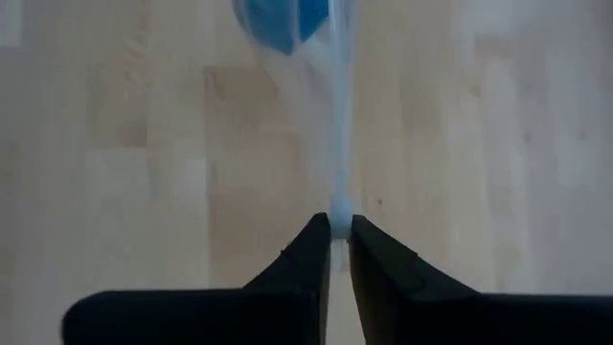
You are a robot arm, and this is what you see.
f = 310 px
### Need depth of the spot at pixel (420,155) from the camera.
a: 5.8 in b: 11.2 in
b

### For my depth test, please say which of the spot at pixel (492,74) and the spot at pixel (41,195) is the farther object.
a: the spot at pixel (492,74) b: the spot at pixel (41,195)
a

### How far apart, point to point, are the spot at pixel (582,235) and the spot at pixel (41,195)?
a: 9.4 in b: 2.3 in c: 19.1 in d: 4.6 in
c

